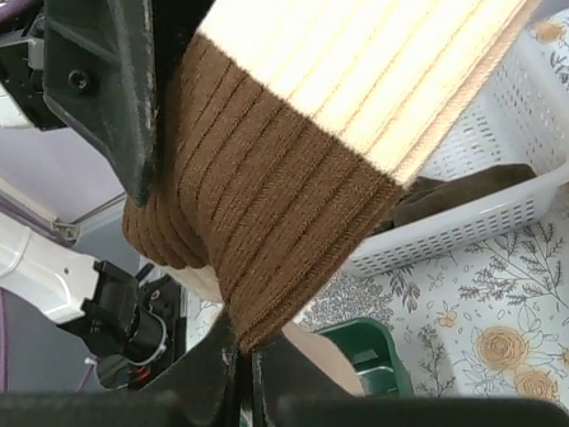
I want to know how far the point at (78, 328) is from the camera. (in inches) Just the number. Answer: 20.2
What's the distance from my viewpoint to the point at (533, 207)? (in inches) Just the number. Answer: 17.4
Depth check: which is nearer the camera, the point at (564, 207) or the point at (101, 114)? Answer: point at (101, 114)
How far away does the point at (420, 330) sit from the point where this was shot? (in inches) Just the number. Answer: 18.7
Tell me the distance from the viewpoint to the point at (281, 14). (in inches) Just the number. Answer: 4.1
